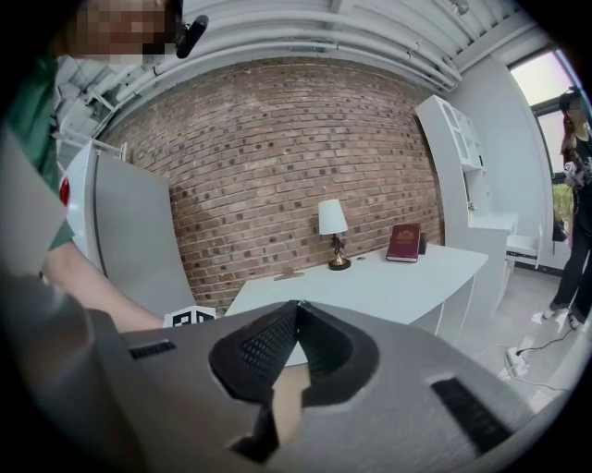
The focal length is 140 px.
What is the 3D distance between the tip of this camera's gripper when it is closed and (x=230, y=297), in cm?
93.5

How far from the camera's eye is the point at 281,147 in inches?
31.61

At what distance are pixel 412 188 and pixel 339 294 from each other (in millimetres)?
1059

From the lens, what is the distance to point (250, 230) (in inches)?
32.32

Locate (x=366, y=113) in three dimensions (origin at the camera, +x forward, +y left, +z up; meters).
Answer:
(0.844, -0.543, 0.950)

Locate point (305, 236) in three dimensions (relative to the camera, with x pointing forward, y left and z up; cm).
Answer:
(86.1, -4.4, -2.9)

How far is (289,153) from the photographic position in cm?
81.1

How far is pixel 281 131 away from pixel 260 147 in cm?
17.8

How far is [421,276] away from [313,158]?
0.862 meters

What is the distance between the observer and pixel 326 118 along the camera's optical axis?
2.680ft

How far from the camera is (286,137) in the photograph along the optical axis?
800 millimetres

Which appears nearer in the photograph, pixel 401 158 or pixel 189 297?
pixel 189 297

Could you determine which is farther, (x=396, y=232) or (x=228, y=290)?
(x=228, y=290)

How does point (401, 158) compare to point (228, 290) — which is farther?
point (401, 158)

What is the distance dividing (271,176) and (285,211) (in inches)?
8.98

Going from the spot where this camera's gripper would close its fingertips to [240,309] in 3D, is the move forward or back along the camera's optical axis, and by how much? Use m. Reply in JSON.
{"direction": "forward", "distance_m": 0.415}

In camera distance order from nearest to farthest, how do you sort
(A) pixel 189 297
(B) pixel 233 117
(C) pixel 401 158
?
(A) pixel 189 297 → (B) pixel 233 117 → (C) pixel 401 158

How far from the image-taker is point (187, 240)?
2.546 ft

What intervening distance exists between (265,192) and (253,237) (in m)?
0.285

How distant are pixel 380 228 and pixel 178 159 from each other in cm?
150.7

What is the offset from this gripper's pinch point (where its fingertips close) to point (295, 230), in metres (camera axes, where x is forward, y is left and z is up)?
(0.745, 0.011, 0.064)

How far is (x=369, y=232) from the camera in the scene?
90.9 centimetres

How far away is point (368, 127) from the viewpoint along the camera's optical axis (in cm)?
85.4

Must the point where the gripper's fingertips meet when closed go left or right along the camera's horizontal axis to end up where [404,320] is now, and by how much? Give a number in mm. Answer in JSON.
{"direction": "right", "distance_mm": 302}

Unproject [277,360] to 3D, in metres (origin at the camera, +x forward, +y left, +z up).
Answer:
(0.074, 0.015, -0.087)

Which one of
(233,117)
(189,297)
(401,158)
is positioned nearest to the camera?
(189,297)

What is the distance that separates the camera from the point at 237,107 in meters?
0.743
